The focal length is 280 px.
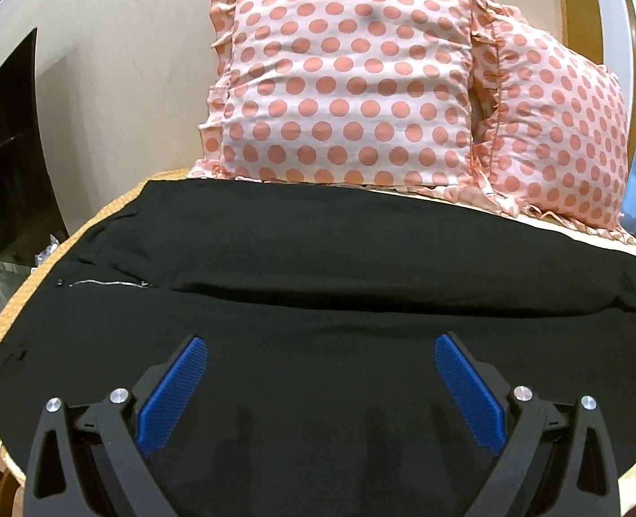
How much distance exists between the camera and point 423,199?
34.2 cm

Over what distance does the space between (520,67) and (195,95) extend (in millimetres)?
638

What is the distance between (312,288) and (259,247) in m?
0.065

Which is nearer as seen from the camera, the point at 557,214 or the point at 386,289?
the point at 386,289

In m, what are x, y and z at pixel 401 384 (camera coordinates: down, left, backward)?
(0.076, -0.051, -0.150)

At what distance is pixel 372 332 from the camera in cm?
18.2

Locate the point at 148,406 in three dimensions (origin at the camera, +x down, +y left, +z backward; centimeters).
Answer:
(4.3, 5.0, -6.1)

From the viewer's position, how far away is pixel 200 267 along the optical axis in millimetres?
219

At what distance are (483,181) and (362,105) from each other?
22.8 cm

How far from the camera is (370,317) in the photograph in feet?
0.631

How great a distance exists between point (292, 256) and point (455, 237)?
0.156m

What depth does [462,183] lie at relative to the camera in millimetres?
378

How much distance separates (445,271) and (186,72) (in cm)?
60.1

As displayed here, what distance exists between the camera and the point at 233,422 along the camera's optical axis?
12.9 centimetres

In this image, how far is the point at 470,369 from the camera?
79 mm

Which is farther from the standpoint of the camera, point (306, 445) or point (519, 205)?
point (519, 205)

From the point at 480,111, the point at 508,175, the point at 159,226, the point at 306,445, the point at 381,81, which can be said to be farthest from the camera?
the point at 480,111

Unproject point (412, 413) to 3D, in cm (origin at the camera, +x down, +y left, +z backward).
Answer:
(8.8, -5.4, -13.3)

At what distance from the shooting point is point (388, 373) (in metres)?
0.157

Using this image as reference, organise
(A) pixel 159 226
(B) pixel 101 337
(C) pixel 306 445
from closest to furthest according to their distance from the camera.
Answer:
(C) pixel 306 445 → (B) pixel 101 337 → (A) pixel 159 226

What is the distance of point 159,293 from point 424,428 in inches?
8.63

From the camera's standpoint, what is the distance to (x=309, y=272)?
211 millimetres

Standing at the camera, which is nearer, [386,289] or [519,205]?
[386,289]
